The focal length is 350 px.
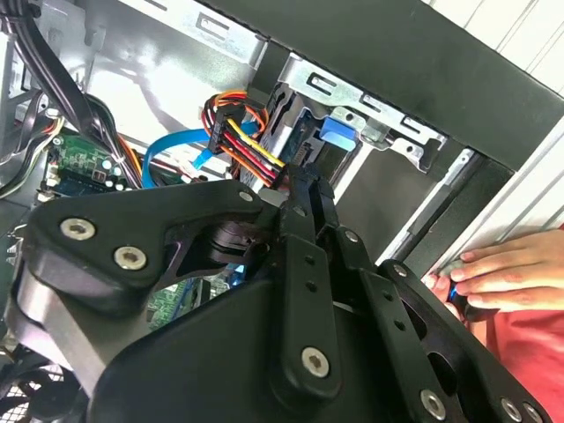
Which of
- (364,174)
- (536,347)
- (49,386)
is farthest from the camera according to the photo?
(536,347)

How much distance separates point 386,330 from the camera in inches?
3.12

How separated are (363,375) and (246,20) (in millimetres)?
119

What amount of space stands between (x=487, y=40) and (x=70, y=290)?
0.36 meters

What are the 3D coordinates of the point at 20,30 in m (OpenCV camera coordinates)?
(-0.115, -0.079, 0.153)

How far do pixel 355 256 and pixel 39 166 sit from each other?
1.041 feet

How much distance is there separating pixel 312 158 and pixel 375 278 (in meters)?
0.09

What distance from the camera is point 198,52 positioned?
0.939 feet

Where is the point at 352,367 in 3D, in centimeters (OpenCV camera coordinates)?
(1.5, 3.3, 7.4)

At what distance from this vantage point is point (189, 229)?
0.302 feet

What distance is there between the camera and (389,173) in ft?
0.81

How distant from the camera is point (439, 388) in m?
0.07

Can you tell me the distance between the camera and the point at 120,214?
7.8 cm

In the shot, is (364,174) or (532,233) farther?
(532,233)

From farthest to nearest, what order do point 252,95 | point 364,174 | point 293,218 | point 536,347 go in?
point 536,347
point 364,174
point 252,95
point 293,218

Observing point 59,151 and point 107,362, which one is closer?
point 107,362

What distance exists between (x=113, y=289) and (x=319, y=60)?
11.0 centimetres

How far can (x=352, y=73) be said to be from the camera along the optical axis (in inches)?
5.39

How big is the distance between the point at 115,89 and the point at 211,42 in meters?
0.20

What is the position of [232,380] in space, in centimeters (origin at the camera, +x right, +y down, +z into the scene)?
(-0.8, 3.0, 6.0)

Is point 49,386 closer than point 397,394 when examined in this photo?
No

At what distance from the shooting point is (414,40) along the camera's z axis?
0.13 metres

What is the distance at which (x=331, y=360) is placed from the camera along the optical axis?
65mm
